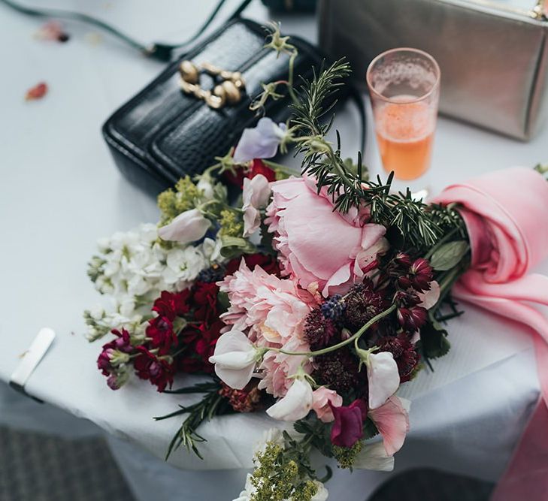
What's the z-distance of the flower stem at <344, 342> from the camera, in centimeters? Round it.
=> Around 70 centimeters
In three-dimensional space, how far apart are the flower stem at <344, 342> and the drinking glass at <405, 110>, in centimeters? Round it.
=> Around 27 centimeters
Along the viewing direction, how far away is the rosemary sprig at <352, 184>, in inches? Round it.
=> Around 28 inches
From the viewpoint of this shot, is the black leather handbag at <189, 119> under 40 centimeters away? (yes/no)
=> No
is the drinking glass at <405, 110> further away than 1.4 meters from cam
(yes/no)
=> No
